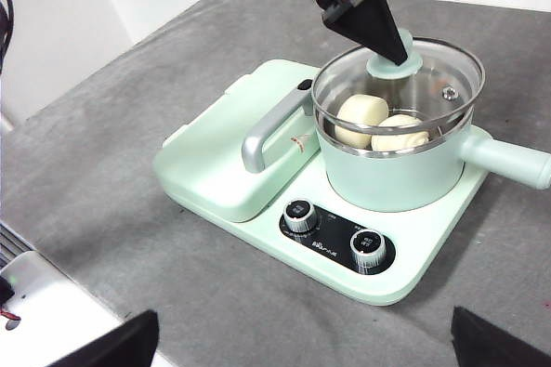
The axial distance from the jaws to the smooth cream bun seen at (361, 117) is 34.2 cm.
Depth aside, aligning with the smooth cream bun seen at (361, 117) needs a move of 5.9 cm to the right and 1.5 cm up.
